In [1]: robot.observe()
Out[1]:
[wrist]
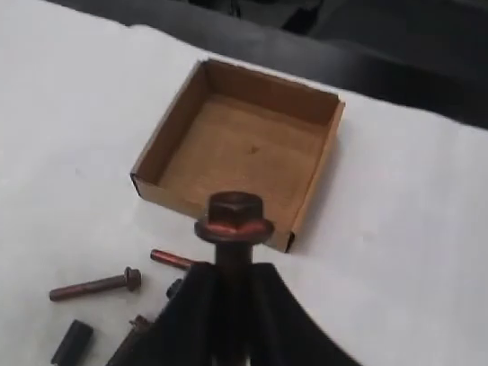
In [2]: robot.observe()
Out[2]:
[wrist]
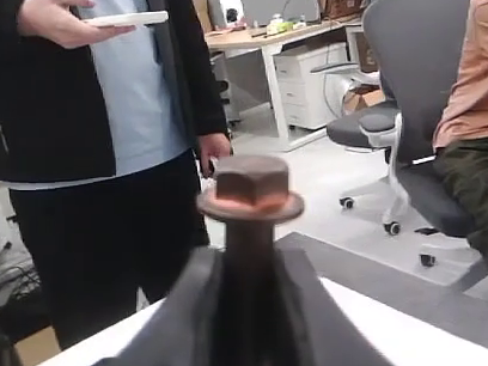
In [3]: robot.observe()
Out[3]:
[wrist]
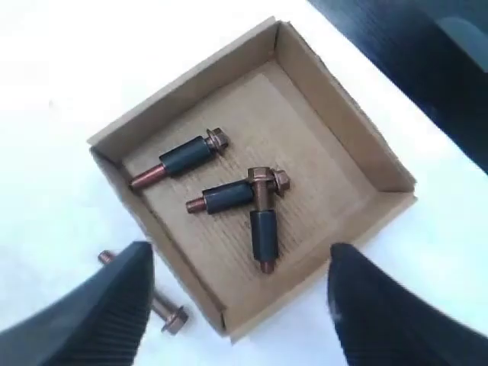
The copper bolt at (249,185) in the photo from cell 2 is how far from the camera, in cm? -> It's about 11 centimeters away.
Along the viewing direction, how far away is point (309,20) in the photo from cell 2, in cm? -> Approximately 354 centimeters.
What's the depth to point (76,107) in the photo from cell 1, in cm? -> Maybe 46 centimeters.
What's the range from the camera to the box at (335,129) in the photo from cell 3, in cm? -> That's 29 centimeters.
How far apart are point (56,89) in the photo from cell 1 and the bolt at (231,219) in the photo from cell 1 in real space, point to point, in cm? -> My estimate is 44 centimeters.
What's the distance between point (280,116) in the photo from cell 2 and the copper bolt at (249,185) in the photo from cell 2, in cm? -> ~358 centimeters
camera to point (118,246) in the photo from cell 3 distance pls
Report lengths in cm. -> Approximately 27 centimeters.
